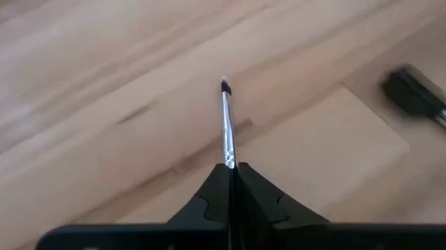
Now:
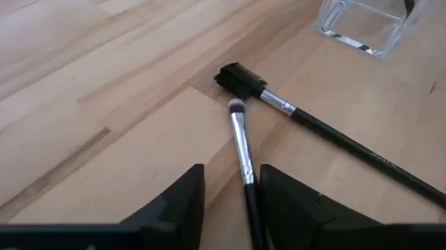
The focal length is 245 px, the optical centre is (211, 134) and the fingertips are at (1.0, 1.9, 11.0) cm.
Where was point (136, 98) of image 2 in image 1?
[279, 92]
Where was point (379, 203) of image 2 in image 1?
out of view
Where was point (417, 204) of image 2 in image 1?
out of view
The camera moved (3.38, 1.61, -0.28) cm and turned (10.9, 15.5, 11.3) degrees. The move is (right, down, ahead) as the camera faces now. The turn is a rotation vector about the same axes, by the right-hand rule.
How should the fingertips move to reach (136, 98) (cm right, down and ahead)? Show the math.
Same point in image 1: (279, 92)
Lens distortion: small
Corrected for the turn = (279, 92) rotated by (-10.9, -15.5, -11.3) degrees = (206, 134)
Disparity in x = 206 − 136 = 70 px
Pixels from centre = 206 − 211 = -5 px
Depth = (focal length × move right − pixels from centre × move ahead) ÷ disparity = (245 × 3.38 − (-5) × (-0.28)) ÷ 70 = (828.1 − 1.4) ÷ 70 = 826.7 ÷ 70 = 11.8 cm
Right of the camera = (x − centre x) × depth ÷ focal length = (136 − 211) × 11.8 ÷ 245 = -3.6 cm
Down from the camera = (y − centre y) × depth ÷ focal length = (98 − 134) × 11.8 ÷ 245 = -1.7 cm
From the fingertips = (right, down, depth) − fingertips = (-3.6, -1.7, 11.8) − (1.0, 1.9, 11.0) = (-4.6, -3.6, 0.8) cm
Is that point where the fingertips would close? no
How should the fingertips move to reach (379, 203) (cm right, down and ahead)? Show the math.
Same point in image 1: out of view, so can't triangulate
Depth ≈ 9.0 cm
Right of the camera = (x − centre x) × depth ÷ focal length = (379 − 211) × 9.0 ÷ 245 = 6.2 cm
Down from the camera = (y − centre y) × depth ÷ focal length = (203 − 134) × 9.0 ÷ 245 = 2.5 cm
From the fingertips = (right, down, depth) − fingertips = (6.2, 2.5, 9.0) − (1.0, 1.9, 11.0) = (5.2, 0.6, -2.0) cm
Is that point where the fingertips would close? no
